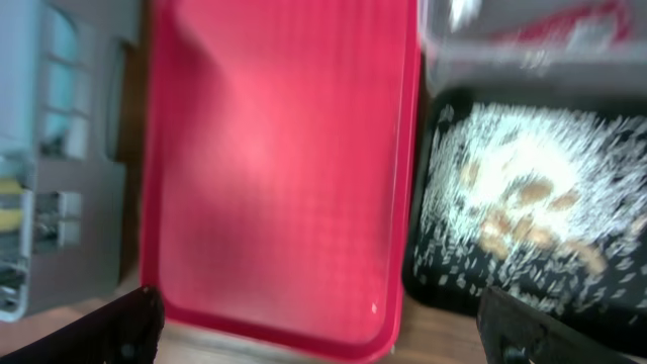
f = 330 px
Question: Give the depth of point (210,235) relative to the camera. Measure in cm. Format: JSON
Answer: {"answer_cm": 37.3}

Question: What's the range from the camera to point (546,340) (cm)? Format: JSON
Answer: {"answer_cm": 6.7}

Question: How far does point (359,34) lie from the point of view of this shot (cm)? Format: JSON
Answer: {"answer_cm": 32.4}

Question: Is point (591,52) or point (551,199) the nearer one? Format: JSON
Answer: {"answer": "point (591,52)"}

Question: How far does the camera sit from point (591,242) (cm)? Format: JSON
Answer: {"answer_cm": 26.8}

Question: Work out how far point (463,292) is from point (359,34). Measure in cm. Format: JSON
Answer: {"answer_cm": 26.4}

